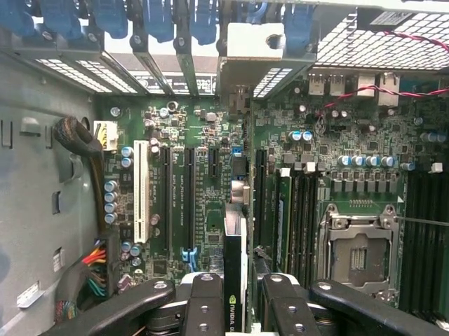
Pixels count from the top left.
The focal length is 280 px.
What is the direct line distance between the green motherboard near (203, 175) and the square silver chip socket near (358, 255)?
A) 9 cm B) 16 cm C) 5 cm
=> B
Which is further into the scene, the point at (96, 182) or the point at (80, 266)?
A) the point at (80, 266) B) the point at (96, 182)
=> B
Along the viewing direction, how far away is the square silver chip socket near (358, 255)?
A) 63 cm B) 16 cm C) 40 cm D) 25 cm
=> D
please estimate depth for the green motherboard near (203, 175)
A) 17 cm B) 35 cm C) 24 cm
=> C
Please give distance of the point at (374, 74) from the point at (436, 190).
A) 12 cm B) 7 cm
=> A
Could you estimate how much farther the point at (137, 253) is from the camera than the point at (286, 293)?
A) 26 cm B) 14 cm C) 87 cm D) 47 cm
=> B
